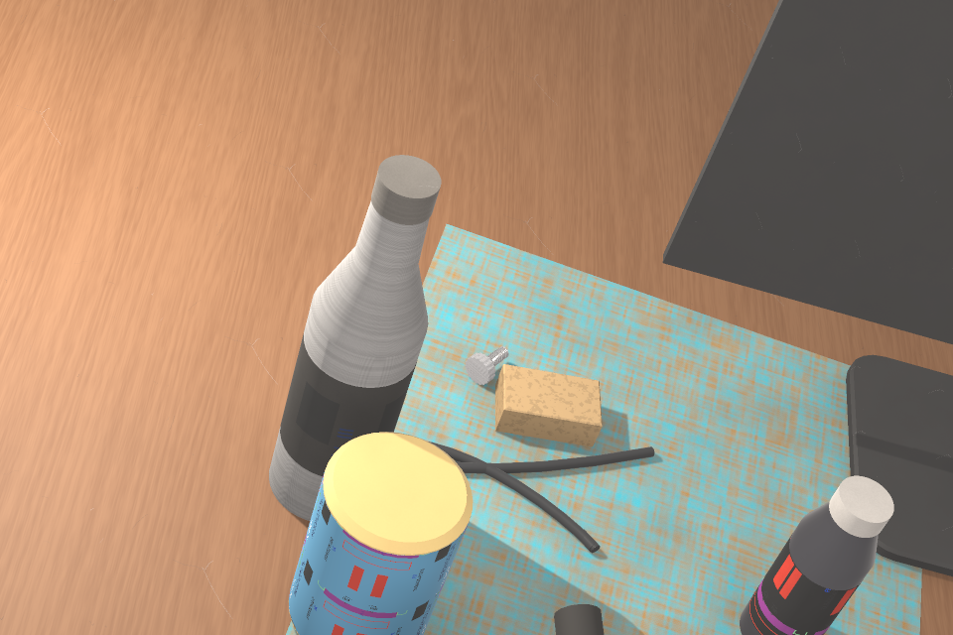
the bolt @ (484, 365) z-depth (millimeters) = 980
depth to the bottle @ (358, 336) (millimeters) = 792
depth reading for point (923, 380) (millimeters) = 1083
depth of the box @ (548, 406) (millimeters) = 965
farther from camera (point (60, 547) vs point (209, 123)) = point (209, 123)
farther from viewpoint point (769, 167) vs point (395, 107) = point (395, 107)
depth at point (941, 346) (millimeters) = 1128
